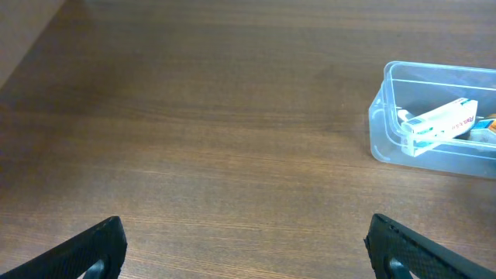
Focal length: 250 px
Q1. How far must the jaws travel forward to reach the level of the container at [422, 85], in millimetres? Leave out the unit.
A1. 315

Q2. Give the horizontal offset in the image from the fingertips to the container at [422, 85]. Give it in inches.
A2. 10.6 right

